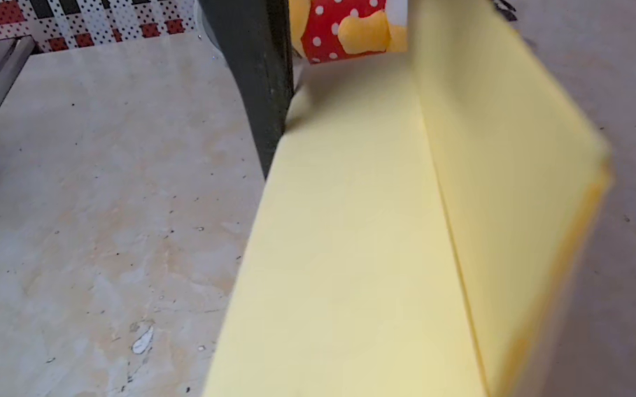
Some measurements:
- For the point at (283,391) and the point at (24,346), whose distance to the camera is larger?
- The point at (24,346)
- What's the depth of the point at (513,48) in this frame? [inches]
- 2.7 in
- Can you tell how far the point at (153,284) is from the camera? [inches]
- 10.9 in
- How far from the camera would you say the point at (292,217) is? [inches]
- 3.7 in
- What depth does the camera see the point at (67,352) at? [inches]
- 9.7 in
